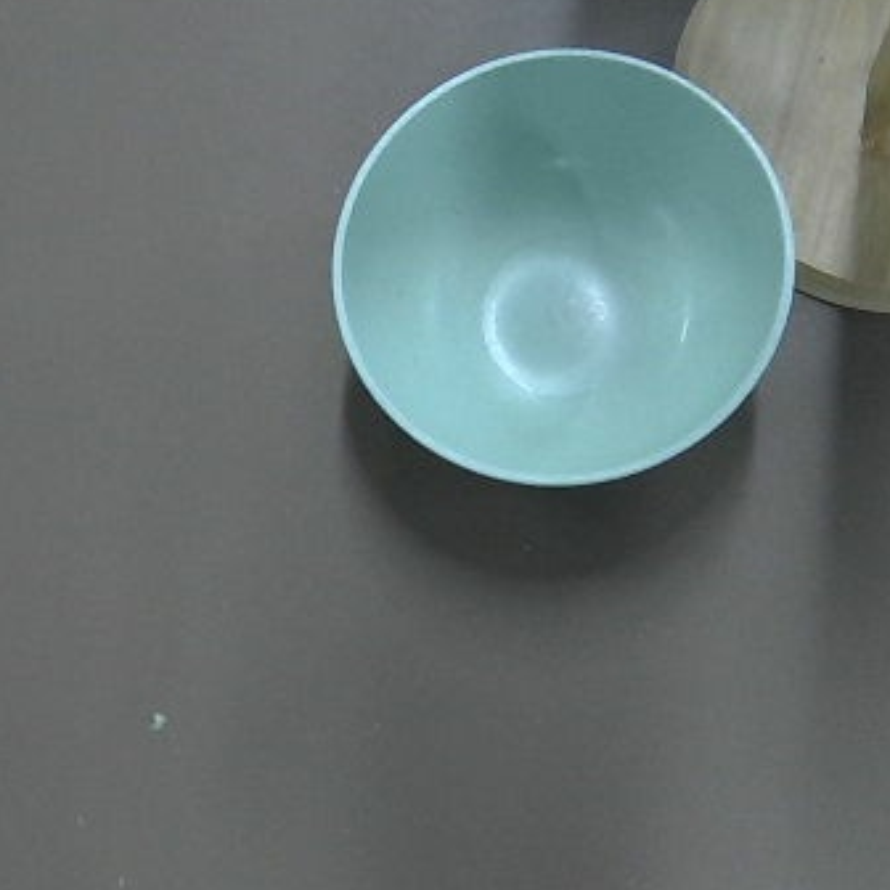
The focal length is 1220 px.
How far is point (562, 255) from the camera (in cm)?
40.8
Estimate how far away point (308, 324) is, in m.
0.427
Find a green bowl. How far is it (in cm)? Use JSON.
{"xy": [568, 237], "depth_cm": 40.8}
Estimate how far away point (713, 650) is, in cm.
38.8
